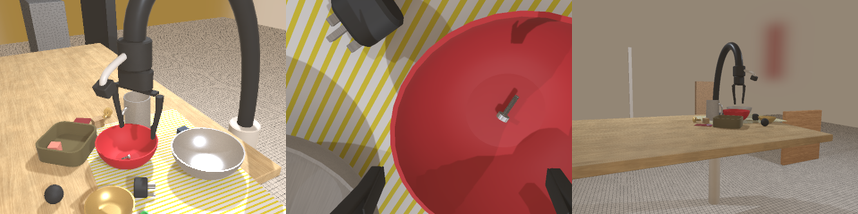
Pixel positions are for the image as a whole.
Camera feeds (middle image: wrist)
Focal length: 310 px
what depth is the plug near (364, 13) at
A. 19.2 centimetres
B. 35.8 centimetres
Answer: A.
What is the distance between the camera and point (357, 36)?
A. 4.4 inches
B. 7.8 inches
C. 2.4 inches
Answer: B.
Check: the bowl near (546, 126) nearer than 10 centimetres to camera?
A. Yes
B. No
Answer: B.
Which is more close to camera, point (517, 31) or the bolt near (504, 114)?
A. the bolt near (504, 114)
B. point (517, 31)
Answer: B.
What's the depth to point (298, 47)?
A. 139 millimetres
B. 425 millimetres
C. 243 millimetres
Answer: C.
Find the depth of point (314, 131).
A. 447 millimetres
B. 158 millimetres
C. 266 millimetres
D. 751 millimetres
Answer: C.
